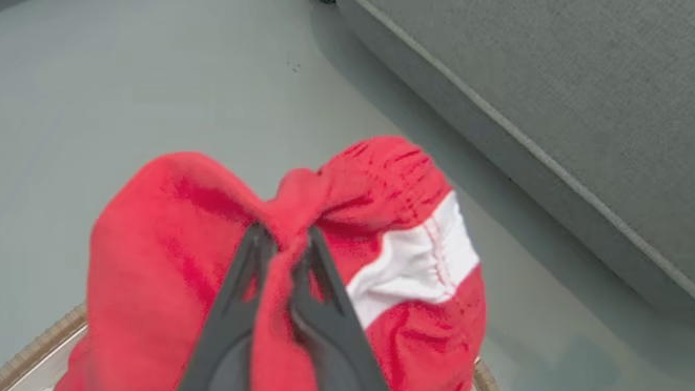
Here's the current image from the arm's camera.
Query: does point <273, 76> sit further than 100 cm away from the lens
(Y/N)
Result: N.
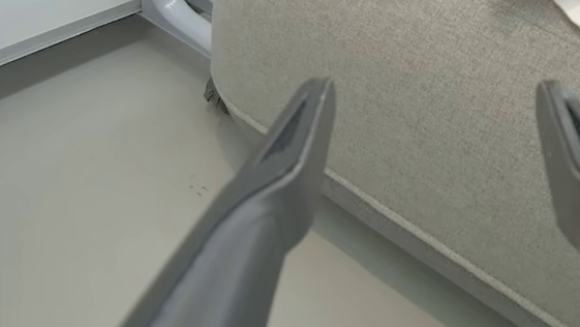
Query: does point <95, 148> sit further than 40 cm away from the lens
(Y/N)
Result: Y.
